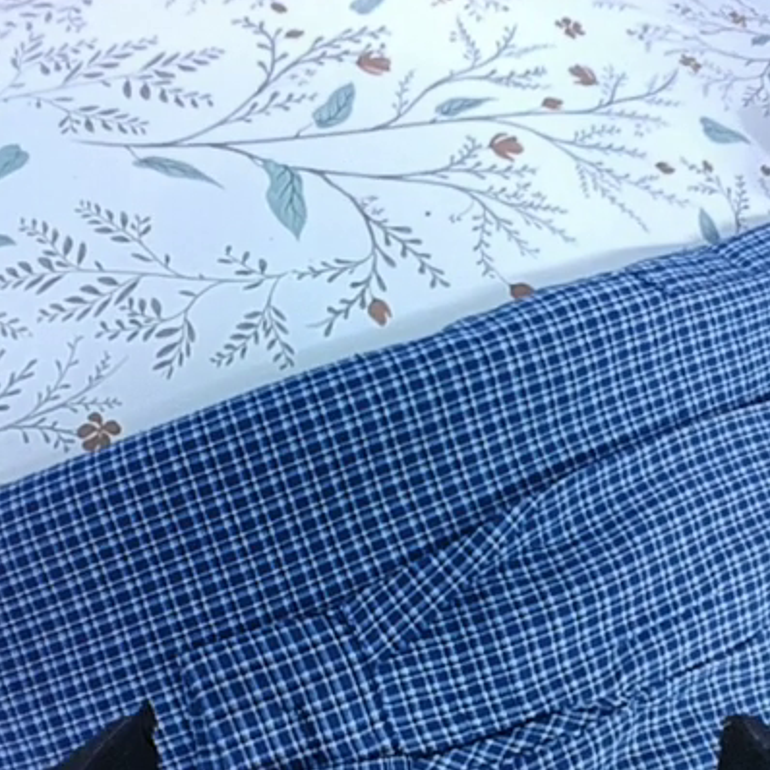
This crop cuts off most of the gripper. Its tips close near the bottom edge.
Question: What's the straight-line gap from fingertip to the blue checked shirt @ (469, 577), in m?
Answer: 0.11 m

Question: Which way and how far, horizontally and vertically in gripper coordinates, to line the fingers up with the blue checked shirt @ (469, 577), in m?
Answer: right 0.01 m, down 0.04 m

